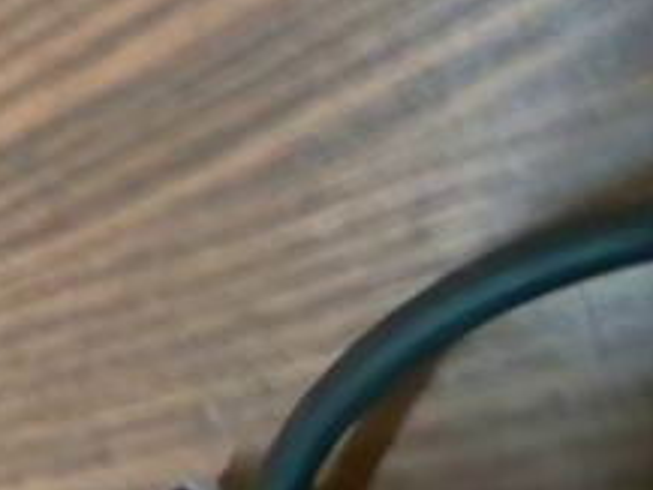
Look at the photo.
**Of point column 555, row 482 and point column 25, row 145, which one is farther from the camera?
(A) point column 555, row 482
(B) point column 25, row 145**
(B) point column 25, row 145

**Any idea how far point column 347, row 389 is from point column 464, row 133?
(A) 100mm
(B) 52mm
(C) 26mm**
(C) 26mm

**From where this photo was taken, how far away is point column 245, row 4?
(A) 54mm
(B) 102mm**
(B) 102mm

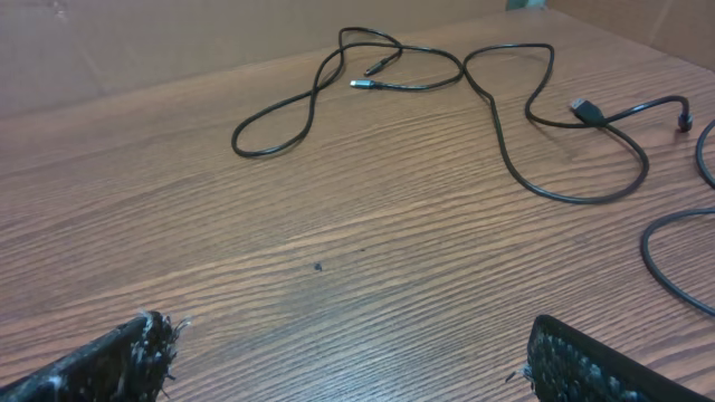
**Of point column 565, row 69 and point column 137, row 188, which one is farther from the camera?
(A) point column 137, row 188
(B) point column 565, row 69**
(B) point column 565, row 69

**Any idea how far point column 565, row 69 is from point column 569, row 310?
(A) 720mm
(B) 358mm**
(B) 358mm

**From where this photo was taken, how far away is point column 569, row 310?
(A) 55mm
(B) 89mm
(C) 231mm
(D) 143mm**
(C) 231mm

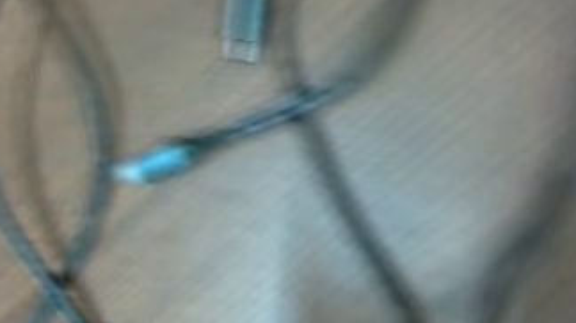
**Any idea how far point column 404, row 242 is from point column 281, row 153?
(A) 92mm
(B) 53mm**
(B) 53mm

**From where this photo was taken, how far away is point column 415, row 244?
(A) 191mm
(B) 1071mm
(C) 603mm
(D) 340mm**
(A) 191mm

